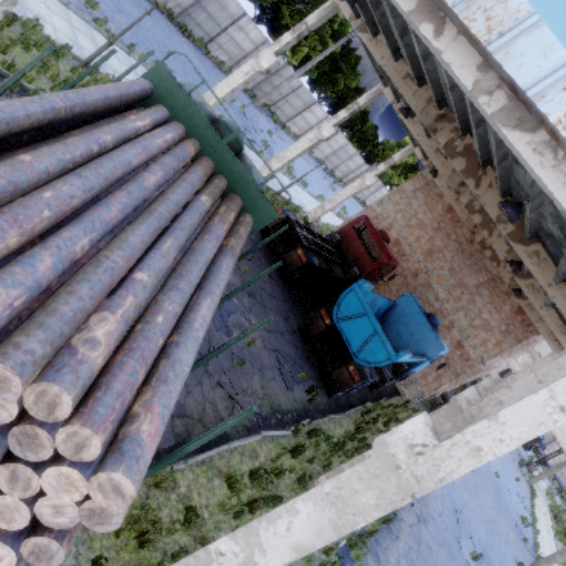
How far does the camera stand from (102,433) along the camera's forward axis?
371cm

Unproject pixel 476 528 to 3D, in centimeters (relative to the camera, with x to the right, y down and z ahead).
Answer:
(940, 1155, 2487)

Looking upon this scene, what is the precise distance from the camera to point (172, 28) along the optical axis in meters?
27.1

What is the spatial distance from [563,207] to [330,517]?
466 centimetres

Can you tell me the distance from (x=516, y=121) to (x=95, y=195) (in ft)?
16.8

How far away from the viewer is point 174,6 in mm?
27569

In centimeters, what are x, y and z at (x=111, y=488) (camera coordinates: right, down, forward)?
(-117, 138, 376)

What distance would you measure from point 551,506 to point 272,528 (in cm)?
5954

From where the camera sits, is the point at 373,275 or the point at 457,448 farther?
the point at 373,275

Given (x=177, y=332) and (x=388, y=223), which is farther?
(x=388, y=223)

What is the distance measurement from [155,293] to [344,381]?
40.2 feet

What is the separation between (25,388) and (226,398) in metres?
8.95

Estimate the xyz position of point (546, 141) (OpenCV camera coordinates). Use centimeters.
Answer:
(330, -176, 570)

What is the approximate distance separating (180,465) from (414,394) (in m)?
18.9

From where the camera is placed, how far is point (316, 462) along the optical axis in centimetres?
1441

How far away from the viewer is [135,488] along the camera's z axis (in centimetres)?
375

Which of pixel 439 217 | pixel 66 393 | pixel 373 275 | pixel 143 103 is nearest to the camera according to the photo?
pixel 66 393

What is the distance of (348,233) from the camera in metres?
24.7

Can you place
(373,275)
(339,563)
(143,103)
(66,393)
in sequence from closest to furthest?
(66,393)
(143,103)
(339,563)
(373,275)

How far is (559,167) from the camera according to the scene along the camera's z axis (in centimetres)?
561

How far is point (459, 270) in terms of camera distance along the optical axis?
2583 centimetres

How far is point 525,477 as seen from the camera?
51.1 meters

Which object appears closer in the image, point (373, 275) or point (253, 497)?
point (253, 497)
